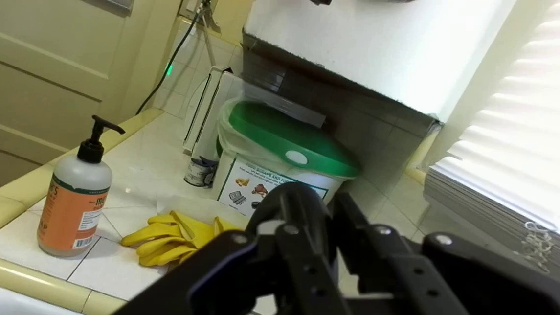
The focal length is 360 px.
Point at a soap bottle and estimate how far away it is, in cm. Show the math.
Location: (76, 200)
Opposite edges: (56, 256), (101, 118)
Apparent size = √((101 − 56)² + (256 − 118)²) = 145 px
Actual size ≈ 18.0 cm
Distance from the camera = focal length × actual size / apparent size = 360 × 18.0 / 145 = 44.7 cm
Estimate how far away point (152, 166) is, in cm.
84.4
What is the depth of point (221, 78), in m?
0.91
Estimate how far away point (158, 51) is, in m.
1.36
